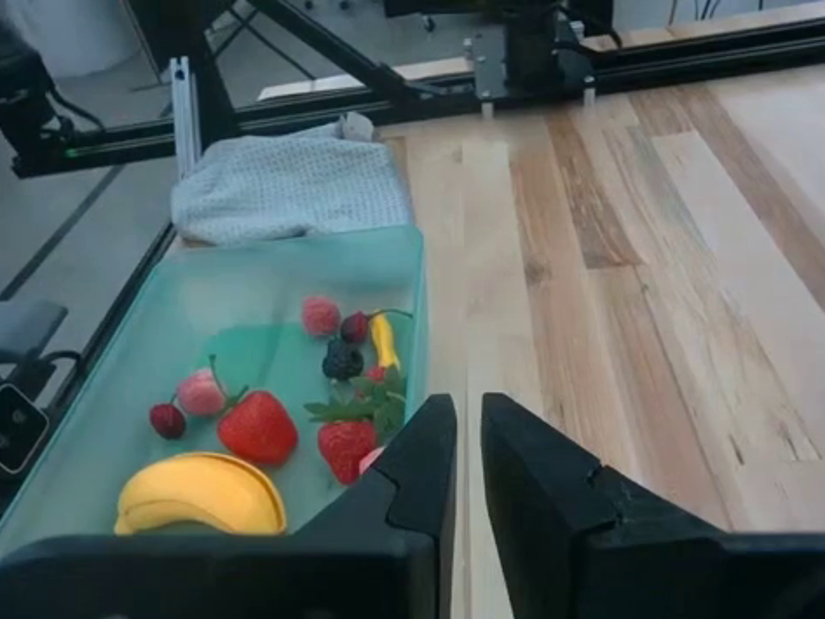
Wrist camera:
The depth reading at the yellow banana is 28.7 cm.
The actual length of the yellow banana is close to 8.3 cm.
